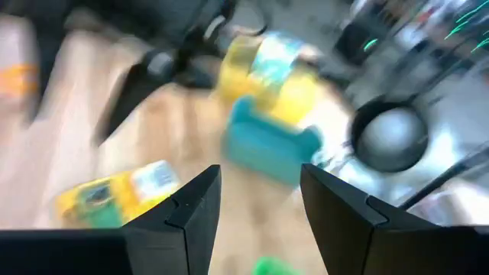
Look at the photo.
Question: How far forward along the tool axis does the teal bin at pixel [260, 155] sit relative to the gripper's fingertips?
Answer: It's 0.212 meters.

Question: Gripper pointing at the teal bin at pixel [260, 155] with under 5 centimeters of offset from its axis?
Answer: No

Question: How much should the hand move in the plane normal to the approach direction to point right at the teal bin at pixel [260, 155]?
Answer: It's 0.014 meters right and 0.089 meters down.

